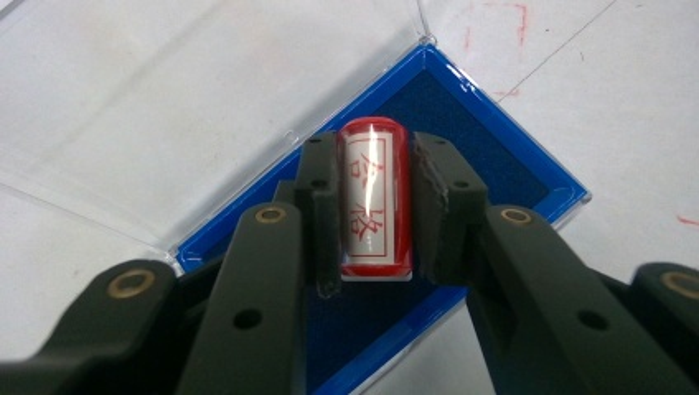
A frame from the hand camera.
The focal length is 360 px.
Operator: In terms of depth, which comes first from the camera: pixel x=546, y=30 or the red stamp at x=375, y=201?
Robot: the red stamp at x=375, y=201
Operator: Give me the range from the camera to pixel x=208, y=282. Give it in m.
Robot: roughly 0.077 m
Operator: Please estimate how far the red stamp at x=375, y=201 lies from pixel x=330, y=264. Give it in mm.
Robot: roughly 24 mm
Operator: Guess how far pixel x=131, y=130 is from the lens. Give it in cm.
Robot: roughly 17.4 cm
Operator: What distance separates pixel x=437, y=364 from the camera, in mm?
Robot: roughly 134 mm
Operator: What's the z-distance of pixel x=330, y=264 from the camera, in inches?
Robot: roughly 3.5 in
